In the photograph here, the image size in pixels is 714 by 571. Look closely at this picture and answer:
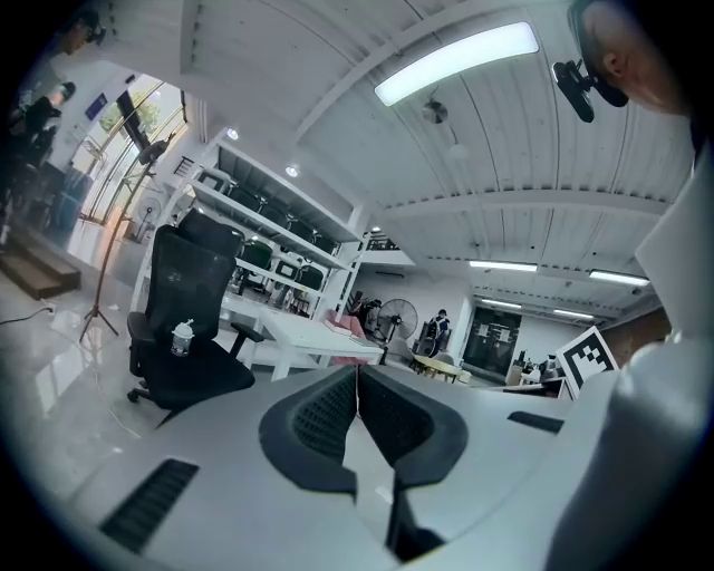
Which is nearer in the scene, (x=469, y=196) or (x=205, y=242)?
(x=205, y=242)

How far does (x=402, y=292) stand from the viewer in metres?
6.026

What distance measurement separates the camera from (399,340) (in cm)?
280.5

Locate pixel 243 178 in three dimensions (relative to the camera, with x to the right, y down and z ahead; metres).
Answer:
(-1.357, -1.237, 1.573)

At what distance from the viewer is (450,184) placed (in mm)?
2119

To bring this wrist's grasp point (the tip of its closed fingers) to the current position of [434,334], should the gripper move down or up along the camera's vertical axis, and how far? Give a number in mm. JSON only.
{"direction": "down", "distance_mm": 1335}

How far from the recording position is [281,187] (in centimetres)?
159.4

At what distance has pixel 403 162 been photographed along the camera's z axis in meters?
2.071

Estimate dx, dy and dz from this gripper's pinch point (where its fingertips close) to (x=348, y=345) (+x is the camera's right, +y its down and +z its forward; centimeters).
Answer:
(-8.4, 38.0, 104.5)

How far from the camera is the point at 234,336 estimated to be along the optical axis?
1850 millimetres

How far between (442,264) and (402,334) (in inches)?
104.74

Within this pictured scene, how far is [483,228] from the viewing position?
7.642ft

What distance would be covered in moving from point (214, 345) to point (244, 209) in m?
1.162

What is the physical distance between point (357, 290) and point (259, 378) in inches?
218.41

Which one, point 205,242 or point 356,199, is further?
point 356,199

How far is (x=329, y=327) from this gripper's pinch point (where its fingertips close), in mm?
1460

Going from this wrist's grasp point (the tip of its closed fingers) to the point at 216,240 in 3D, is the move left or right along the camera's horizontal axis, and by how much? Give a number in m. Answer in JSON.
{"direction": "left", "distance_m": 0.925}

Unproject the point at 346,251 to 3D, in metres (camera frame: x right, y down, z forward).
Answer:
(-0.223, -0.559, 2.857)

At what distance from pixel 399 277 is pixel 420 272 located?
76.7cm

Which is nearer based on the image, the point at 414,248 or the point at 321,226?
the point at 321,226

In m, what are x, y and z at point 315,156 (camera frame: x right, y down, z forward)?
(-0.678, -1.956, 2.194)

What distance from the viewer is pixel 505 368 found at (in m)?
4.986

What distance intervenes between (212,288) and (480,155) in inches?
114.63

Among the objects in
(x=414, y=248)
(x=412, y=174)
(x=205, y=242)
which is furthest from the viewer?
(x=414, y=248)

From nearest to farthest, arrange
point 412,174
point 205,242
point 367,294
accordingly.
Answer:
point 205,242, point 412,174, point 367,294

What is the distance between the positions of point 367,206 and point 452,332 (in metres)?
4.446

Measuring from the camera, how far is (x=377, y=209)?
10.533 feet
